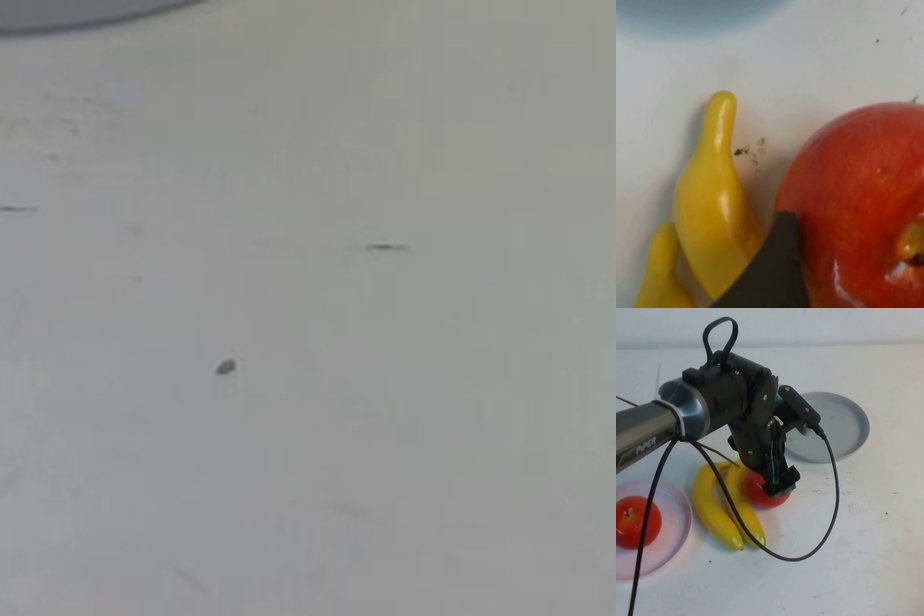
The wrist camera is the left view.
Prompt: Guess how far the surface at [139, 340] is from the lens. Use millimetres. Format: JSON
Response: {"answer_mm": 356}

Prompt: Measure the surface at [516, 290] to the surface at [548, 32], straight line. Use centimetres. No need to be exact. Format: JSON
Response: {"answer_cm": 10}

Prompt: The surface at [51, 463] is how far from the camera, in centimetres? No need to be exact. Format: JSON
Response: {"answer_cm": 33}

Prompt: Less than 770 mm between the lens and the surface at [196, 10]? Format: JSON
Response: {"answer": true}

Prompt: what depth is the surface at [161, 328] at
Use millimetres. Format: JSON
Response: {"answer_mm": 358}

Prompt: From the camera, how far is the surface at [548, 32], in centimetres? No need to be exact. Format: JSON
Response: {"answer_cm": 43}

